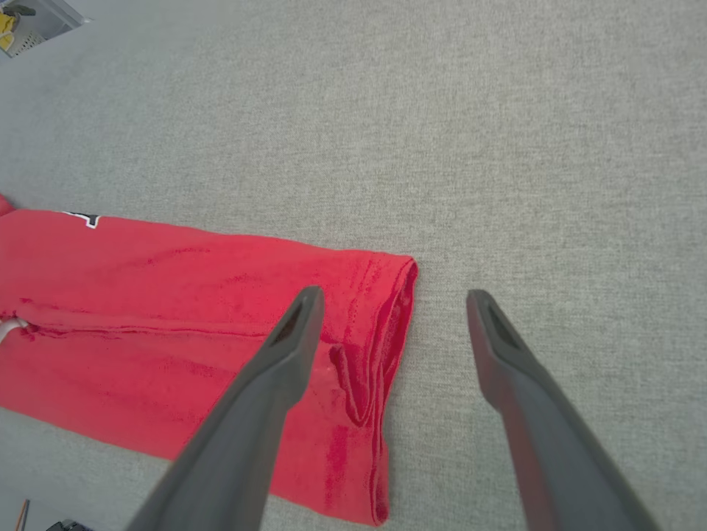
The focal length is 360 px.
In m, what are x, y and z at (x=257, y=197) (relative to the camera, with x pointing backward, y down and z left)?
(-0.229, -0.042, 0.060)

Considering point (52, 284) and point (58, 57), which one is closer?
point (52, 284)

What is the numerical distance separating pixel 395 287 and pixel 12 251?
0.305m

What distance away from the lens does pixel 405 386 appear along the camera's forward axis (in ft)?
0.563

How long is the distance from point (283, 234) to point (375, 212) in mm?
57

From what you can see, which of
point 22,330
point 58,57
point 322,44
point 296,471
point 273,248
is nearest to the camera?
point 296,471

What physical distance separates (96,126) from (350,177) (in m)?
0.260

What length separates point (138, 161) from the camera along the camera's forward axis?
0.285 meters

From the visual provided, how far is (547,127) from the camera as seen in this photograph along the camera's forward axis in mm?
174

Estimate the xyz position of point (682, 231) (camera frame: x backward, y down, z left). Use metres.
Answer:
(-0.142, -0.015, -0.140)

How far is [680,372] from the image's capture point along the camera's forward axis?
0.131 metres

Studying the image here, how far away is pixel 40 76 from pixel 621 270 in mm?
576

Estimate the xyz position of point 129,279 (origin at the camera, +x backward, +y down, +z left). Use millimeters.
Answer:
(-240, 9, 143)

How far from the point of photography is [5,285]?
10.90 inches

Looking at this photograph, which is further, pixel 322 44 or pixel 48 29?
pixel 48 29

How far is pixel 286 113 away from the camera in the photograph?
240 mm

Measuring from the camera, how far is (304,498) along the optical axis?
176 millimetres

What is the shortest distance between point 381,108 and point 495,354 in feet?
0.571

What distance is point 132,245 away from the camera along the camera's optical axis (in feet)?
0.802

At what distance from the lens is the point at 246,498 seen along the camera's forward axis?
0.061m

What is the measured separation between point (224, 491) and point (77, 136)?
383 mm

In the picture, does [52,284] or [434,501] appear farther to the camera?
[52,284]

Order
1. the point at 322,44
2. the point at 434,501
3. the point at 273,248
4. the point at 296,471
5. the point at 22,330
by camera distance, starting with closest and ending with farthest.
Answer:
the point at 434,501 → the point at 296,471 → the point at 273,248 → the point at 322,44 → the point at 22,330
